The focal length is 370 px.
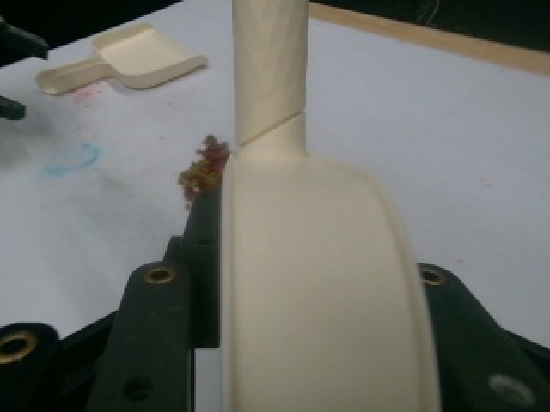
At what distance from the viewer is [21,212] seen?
0.288 meters

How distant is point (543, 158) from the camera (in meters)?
0.302

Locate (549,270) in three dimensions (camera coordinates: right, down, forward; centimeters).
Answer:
(16.0, 3.8, 23.2)

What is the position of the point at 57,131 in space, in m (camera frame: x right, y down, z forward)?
(-0.227, -0.078, 0.371)

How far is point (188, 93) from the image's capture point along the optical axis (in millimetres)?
408

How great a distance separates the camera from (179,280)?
2.77 inches

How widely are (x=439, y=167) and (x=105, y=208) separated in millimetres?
263

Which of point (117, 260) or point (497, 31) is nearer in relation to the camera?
point (117, 260)

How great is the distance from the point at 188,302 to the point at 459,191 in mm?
263

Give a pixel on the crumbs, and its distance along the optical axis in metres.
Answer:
[203,169], 0.307 metres

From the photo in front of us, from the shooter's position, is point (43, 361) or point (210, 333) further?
point (210, 333)

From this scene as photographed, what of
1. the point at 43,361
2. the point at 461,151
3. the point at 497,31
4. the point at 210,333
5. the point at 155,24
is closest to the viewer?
the point at 43,361

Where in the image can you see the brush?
(318, 284)

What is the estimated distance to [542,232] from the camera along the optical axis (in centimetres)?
25.2

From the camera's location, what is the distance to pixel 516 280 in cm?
22.8

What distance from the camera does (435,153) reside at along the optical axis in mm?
313

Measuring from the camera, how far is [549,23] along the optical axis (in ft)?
4.868

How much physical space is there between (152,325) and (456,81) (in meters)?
0.414

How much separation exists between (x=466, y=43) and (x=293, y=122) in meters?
0.492
